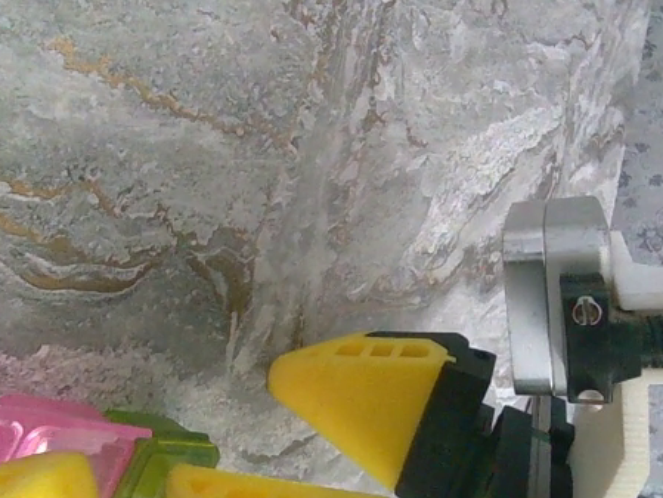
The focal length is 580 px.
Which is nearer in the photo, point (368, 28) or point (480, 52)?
point (368, 28)

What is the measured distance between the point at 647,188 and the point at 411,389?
17.03 inches

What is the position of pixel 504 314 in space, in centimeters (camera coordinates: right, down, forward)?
(10.9, 4.1, 35.7)

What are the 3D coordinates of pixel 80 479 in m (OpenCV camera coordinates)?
(-0.039, 0.036, 0.091)

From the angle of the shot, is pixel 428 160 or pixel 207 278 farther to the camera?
pixel 428 160

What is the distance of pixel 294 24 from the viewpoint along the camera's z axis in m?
0.18

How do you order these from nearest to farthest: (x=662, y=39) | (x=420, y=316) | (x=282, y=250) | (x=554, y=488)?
(x=554, y=488), (x=282, y=250), (x=420, y=316), (x=662, y=39)

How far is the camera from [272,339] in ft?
0.68

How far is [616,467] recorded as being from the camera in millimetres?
120

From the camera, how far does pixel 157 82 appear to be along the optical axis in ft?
0.50

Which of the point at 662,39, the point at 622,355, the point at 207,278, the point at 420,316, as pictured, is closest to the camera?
the point at 622,355

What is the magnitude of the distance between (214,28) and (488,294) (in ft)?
0.75

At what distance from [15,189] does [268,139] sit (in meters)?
0.07

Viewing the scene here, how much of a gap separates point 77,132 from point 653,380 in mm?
140

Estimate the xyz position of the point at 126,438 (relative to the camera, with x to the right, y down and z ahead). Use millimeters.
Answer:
(-52, 48, 148)

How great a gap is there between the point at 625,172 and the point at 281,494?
0.51 metres

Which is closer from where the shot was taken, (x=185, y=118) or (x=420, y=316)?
(x=185, y=118)

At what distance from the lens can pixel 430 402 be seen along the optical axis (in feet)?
0.62

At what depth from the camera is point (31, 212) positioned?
138mm

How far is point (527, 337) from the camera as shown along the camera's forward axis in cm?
13.0

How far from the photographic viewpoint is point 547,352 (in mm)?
128

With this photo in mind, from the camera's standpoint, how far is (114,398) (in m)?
0.17

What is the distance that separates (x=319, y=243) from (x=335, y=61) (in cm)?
6.3
